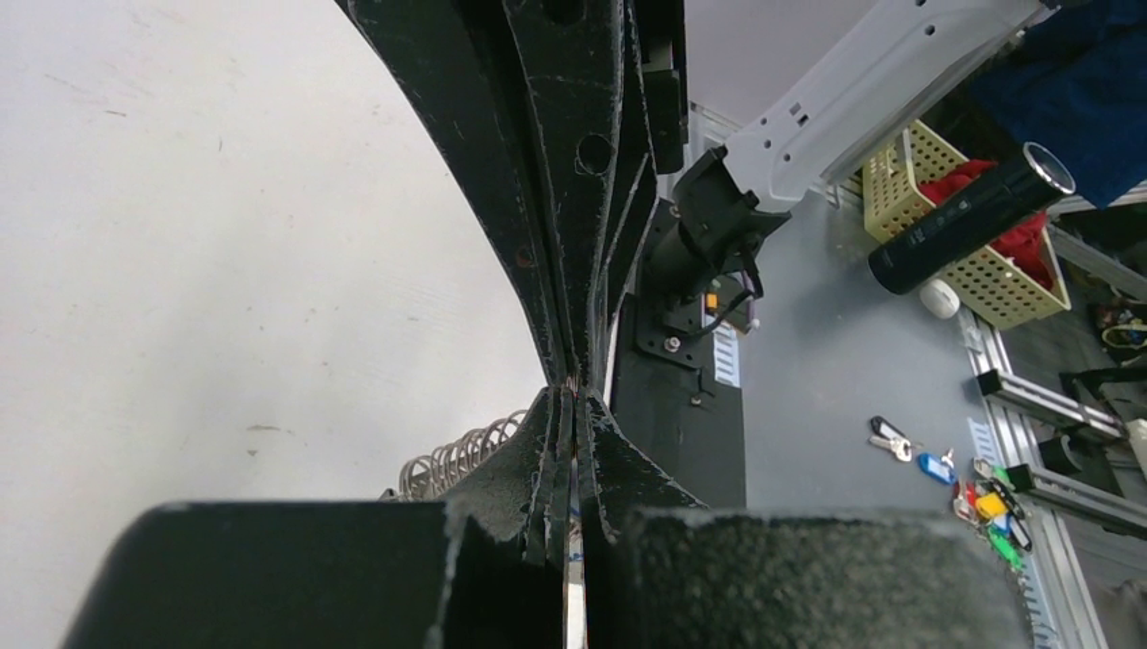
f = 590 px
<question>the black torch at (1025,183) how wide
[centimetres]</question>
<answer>6.8</answer>
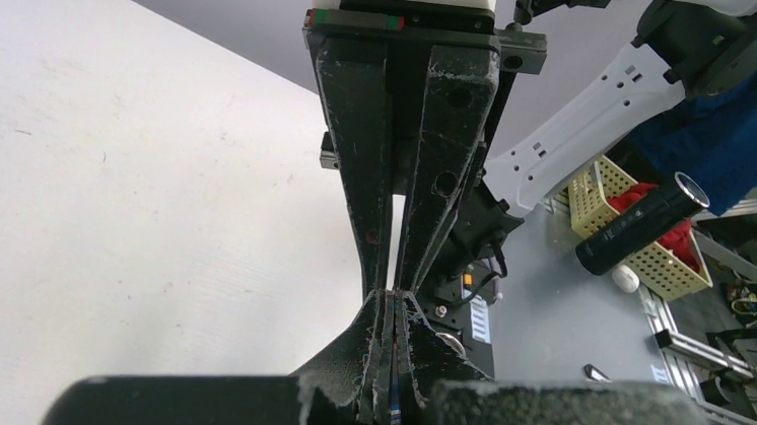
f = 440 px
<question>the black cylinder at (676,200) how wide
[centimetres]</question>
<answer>6.9</answer>
